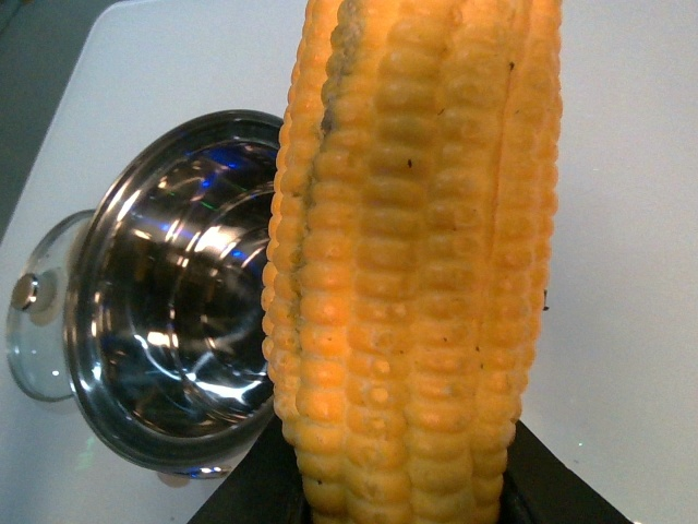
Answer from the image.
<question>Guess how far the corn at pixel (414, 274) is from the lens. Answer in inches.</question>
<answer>2.4 inches</answer>
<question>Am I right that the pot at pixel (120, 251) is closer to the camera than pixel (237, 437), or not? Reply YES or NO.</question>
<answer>NO</answer>
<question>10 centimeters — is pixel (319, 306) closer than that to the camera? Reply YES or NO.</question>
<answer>YES</answer>
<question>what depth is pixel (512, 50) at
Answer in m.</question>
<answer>0.064 meters</answer>
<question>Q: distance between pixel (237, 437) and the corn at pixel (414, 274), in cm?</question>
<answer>21.9 centimeters</answer>
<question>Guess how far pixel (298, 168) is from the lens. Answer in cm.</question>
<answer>7.0 centimeters</answer>
